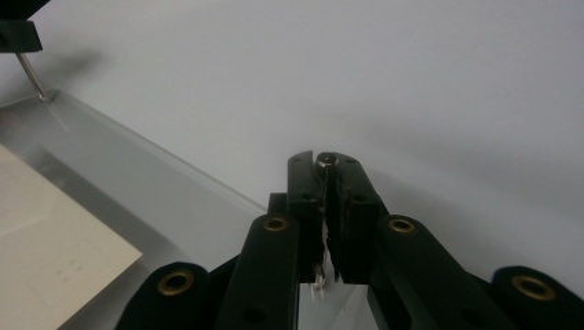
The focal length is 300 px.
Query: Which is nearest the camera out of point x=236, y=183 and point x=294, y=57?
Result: Point x=236, y=183.
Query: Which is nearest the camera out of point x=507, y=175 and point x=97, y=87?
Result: Point x=507, y=175.
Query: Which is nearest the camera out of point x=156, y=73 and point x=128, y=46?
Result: Point x=156, y=73.
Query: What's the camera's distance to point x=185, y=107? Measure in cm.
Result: Approx. 22.1cm.
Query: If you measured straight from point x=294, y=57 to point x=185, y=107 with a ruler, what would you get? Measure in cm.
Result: Approx. 8.8cm.
